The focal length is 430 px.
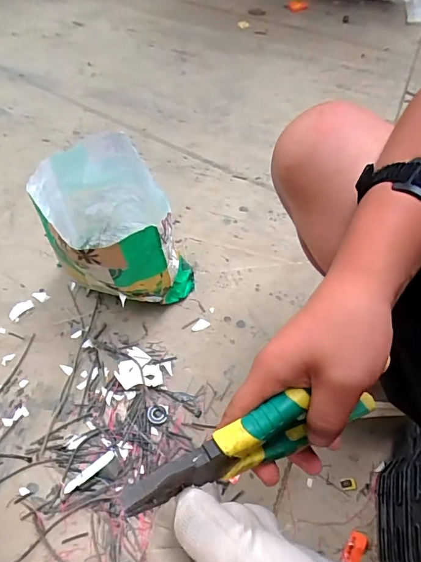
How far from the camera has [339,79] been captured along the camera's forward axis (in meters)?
1.285

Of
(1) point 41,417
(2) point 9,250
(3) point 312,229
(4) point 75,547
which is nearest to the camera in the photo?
(3) point 312,229

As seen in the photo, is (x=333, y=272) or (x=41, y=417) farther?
(x=41, y=417)

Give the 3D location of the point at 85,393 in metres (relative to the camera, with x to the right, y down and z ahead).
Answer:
(-0.223, 0.202, 0.752)

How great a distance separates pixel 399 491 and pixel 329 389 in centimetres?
46.4

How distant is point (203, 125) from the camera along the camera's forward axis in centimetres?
118.3

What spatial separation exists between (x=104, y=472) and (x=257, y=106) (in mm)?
999

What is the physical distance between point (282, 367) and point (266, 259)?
665 mm

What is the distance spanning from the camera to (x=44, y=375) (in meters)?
0.778

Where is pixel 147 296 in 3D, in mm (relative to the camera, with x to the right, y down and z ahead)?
(-112, 30, 763)

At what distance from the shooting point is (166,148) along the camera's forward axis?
3.668ft

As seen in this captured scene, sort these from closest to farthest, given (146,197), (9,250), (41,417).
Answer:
(41,417)
(146,197)
(9,250)

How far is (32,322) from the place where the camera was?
2.771 ft

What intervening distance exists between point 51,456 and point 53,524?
105 millimetres

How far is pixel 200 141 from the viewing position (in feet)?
3.742

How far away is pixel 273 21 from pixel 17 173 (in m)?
0.955

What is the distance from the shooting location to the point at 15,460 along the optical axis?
69.0cm

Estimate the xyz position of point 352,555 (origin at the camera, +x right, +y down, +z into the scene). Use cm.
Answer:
(20.9, 40.5, 59.3)

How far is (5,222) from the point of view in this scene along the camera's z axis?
994 mm

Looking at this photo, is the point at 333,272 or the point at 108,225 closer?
the point at 333,272

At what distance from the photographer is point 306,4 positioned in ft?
5.036

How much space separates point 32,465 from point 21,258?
1.445 ft

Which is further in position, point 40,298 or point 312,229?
point 40,298
